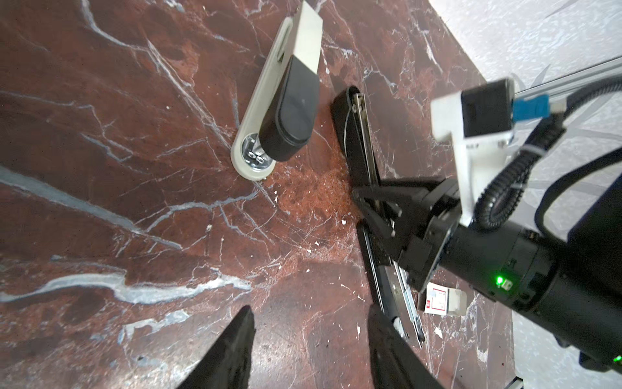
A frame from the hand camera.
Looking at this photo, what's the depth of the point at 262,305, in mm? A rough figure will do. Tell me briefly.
Estimated at 182 mm.
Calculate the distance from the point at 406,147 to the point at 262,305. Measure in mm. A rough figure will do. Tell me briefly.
281 mm
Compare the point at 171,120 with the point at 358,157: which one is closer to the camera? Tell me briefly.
Closer: the point at 171,120
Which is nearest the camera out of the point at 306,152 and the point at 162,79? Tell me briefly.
It's the point at 162,79.
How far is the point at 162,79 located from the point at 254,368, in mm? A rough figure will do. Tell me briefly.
roughly 213 mm
